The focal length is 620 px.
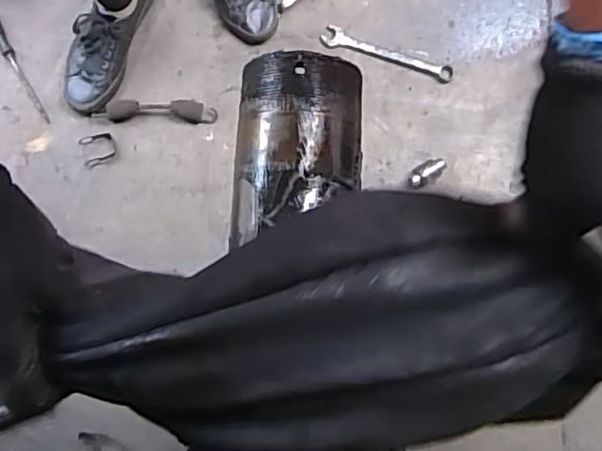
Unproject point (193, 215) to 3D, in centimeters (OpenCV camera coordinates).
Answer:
(-17.4, -1.7, 98.6)

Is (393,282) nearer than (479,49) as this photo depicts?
Yes

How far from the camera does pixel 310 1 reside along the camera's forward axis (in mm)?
1036

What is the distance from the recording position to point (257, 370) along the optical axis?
0.32m

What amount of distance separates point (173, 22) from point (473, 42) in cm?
51.2

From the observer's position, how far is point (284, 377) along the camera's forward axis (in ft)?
1.06

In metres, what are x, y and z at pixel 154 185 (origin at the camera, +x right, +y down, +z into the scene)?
(-0.239, -0.065, 0.983)

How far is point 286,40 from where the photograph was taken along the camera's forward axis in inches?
40.35

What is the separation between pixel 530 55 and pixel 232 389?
0.91 m

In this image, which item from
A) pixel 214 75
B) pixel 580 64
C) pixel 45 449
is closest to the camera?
pixel 580 64

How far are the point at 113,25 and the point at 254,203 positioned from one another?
25.34 inches

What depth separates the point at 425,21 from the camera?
107.8 centimetres

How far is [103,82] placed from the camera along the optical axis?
37.16 inches

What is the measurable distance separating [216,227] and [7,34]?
0.50m

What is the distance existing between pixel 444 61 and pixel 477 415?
32.58 inches

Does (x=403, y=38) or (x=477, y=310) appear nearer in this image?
(x=477, y=310)

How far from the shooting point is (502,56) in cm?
106.2

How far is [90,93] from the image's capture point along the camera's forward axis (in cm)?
94.8

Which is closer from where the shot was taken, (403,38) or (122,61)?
(122,61)

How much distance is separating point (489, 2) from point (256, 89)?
80.8cm

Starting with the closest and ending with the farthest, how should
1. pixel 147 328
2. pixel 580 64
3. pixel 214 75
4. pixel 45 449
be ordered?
pixel 580 64, pixel 147 328, pixel 45 449, pixel 214 75

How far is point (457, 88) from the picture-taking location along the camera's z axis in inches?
41.52

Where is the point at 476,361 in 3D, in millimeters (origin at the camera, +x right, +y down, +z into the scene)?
(82, 64, 328)
